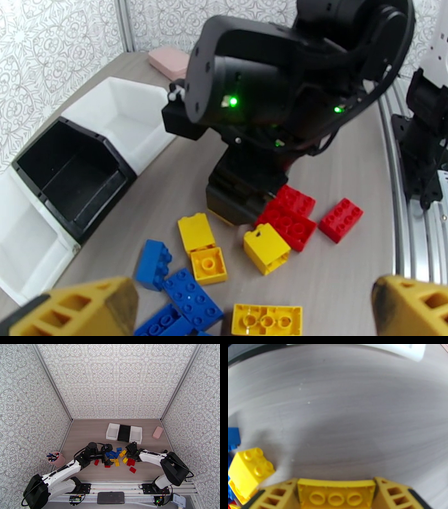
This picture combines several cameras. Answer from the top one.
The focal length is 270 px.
distance from camera to the legos near (267, 320): 222 millimetres.
the legos near (267, 320) left-right relation to gripper: Right.
